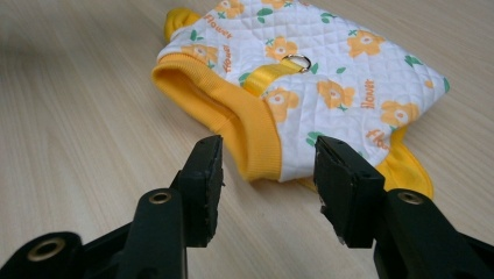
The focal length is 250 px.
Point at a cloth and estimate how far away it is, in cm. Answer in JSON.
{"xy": [367, 88], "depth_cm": 18.4}
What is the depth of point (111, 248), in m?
0.064
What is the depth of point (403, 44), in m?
0.265
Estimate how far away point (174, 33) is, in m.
0.224
